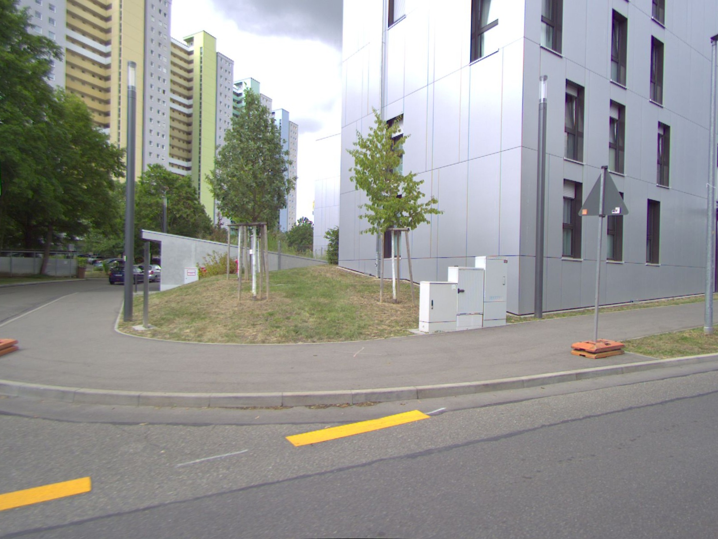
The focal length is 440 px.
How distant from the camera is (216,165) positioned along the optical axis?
10.9 metres

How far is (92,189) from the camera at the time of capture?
37.6m

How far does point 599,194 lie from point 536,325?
11.1 feet

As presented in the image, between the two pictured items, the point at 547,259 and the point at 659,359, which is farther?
the point at 547,259

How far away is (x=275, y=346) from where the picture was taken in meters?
7.24

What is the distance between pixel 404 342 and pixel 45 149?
112 ft

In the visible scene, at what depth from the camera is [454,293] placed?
974 centimetres

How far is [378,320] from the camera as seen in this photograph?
976cm

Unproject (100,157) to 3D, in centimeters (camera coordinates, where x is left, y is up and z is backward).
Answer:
(2171, 901, -3712)

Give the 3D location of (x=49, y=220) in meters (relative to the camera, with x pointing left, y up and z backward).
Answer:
(26.26, 3.94, -37.36)

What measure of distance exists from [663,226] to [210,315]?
1679 centimetres

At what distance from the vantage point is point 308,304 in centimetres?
1044

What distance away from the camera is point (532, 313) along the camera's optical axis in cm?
1136

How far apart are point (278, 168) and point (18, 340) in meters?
6.53

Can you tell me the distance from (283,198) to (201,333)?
4.31 meters

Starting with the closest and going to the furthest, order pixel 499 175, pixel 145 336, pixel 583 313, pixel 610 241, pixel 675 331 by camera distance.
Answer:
pixel 145 336 < pixel 675 331 < pixel 583 313 < pixel 499 175 < pixel 610 241

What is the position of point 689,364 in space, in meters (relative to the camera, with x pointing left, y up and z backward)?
(-5.23, -1.45, -6.99)

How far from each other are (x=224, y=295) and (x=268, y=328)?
374 cm

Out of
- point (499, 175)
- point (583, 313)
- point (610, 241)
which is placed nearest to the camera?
point (583, 313)

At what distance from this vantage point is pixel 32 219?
40.9 metres

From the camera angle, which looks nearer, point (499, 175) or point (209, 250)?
point (499, 175)

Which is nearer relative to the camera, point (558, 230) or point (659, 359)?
point (659, 359)

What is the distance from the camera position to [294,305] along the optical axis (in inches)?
410
